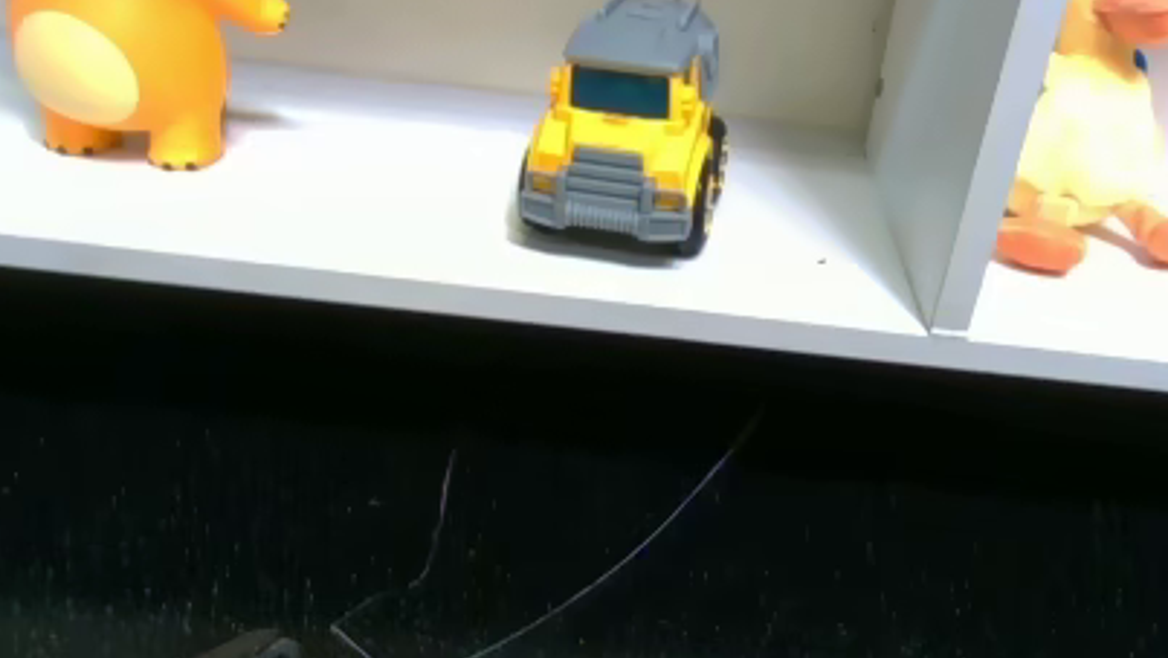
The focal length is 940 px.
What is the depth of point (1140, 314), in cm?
33.4
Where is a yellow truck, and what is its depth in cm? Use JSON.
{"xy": [624, 155], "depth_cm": 28.9}
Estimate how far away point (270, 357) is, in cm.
41.0
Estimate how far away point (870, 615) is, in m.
0.325
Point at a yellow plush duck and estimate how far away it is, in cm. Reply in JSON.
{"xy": [1096, 137], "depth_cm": 34.5}
